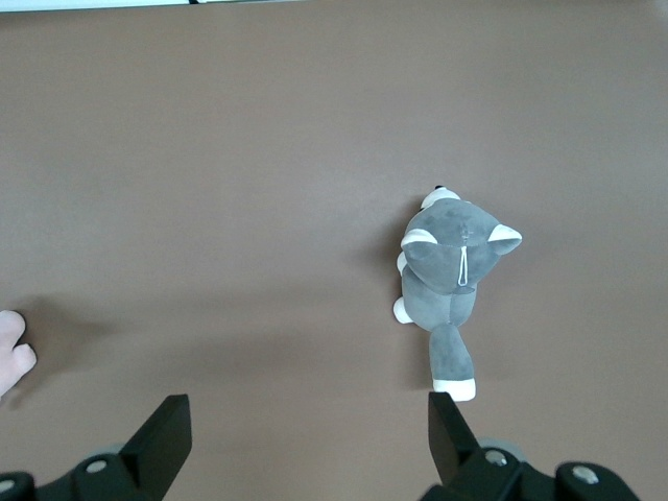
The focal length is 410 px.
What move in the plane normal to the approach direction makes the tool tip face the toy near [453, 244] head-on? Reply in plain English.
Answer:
14.7 cm right and 3.4 cm up to line up with the toy near [453, 244].
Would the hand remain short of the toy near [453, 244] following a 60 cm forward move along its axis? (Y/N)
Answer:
N.
